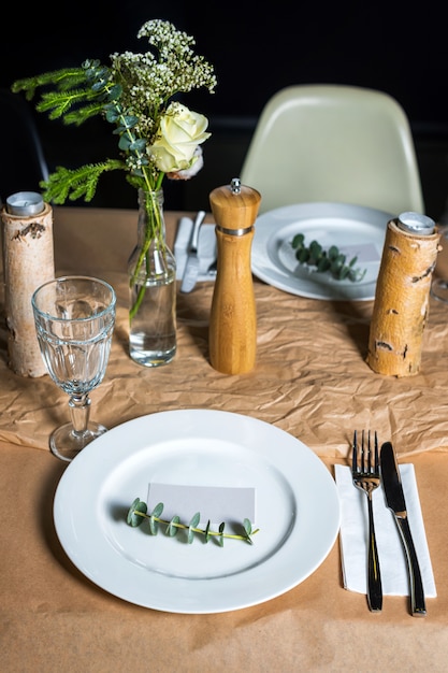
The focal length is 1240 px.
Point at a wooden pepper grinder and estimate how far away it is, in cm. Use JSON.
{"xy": [234, 281], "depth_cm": 129.1}
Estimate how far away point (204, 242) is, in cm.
159.1
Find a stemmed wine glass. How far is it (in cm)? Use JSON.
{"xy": [74, 349], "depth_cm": 116.1}
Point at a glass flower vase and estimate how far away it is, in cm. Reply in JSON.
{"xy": [152, 286], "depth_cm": 130.9}
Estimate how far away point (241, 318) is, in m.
1.308
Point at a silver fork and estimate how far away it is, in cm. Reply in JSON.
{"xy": [369, 486], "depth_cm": 117.3}
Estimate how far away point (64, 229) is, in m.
1.617
